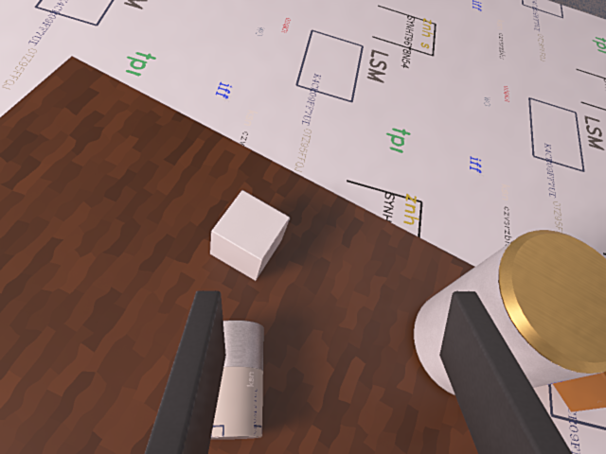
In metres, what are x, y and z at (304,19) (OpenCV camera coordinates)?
(0.001, -0.201, 0.440)

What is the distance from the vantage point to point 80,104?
345 mm

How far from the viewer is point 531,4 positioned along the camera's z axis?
0.532 metres

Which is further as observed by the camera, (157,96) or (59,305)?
(157,96)

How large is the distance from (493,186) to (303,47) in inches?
8.36

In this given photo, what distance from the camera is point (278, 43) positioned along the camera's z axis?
0.418 metres

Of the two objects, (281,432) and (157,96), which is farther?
(157,96)

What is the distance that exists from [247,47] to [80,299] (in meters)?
0.257

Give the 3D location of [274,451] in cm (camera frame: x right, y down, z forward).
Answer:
(-1.7, 13.1, 26.5)

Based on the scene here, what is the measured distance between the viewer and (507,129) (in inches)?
16.83

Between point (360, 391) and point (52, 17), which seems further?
point (52, 17)

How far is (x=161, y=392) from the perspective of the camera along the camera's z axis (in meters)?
0.267

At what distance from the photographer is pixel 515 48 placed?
0.487m

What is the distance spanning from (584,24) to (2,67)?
0.602 metres

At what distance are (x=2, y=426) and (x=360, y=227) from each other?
0.827 ft

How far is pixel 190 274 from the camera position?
302mm

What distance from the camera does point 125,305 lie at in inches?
11.21
